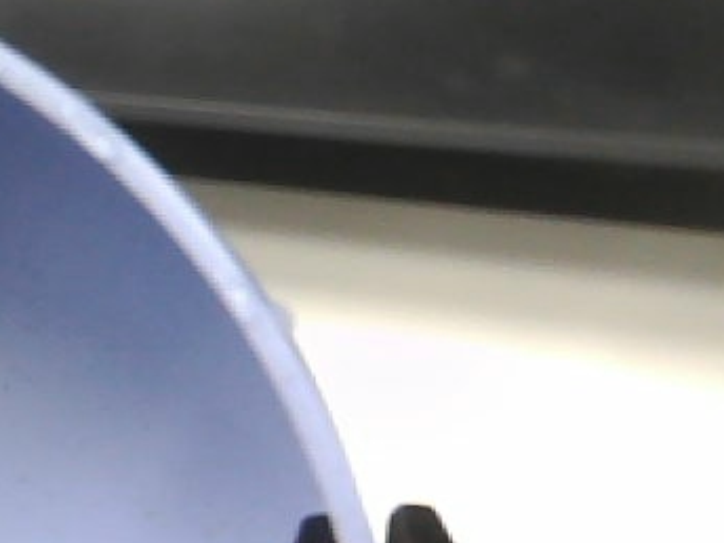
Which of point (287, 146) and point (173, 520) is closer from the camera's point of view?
point (173, 520)

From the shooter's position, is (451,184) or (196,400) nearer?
(196,400)

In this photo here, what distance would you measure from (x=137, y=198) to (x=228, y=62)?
227mm

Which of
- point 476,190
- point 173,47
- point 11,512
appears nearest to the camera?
point 11,512

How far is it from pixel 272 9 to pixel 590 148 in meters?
0.12

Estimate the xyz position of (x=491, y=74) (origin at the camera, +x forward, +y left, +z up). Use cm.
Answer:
(32.3, -4.0, 6.1)

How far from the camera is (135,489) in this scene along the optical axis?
0.15 meters

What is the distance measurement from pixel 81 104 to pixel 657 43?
235mm

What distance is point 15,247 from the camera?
14.0 cm

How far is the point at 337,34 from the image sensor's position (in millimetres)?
339

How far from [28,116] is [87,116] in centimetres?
1.2

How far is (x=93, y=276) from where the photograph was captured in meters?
0.14

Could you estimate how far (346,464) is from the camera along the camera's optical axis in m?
0.11

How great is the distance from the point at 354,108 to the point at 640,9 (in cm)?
9.2

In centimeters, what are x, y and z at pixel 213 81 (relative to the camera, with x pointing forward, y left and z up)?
(34.2, 4.9, 6.3)

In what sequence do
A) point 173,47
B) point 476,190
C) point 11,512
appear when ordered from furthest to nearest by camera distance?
point 173,47, point 476,190, point 11,512

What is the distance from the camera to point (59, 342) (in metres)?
0.15

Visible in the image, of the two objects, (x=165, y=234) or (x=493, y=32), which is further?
(x=493, y=32)

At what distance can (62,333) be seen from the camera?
14.6 cm

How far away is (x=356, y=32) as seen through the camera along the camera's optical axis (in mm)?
338

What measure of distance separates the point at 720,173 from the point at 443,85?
3.56 inches

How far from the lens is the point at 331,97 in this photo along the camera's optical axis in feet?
1.08

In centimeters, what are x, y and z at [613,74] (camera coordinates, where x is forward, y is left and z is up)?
(31.3, -7.6, 5.9)
